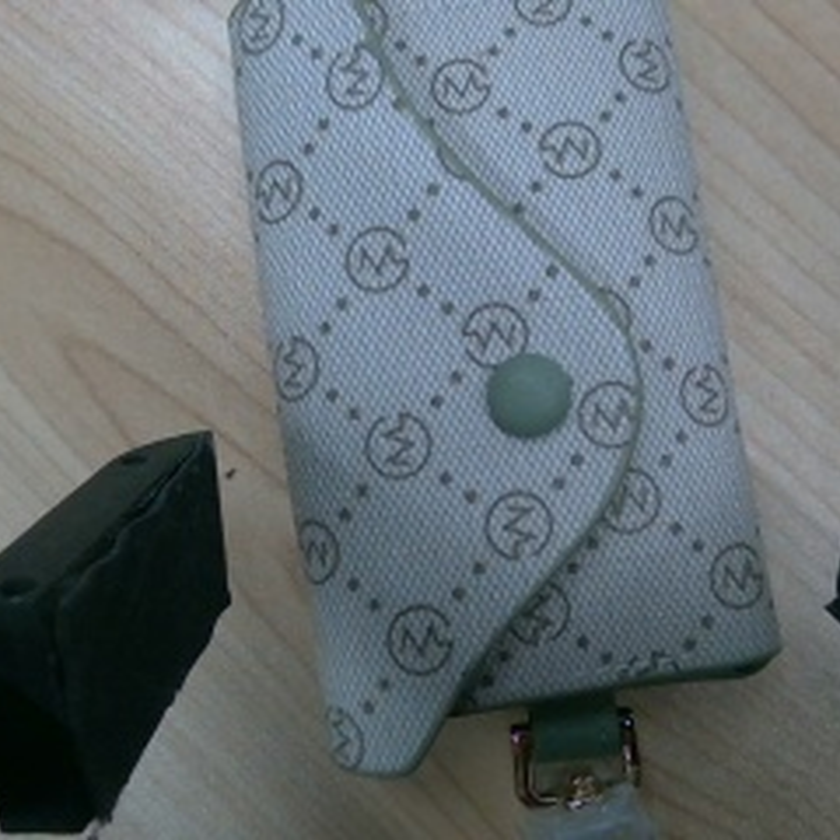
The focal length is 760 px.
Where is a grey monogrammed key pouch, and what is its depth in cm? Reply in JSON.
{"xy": [533, 554], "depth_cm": 9.3}
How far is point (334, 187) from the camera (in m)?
0.099
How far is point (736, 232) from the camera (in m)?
0.124
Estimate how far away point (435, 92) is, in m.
0.106
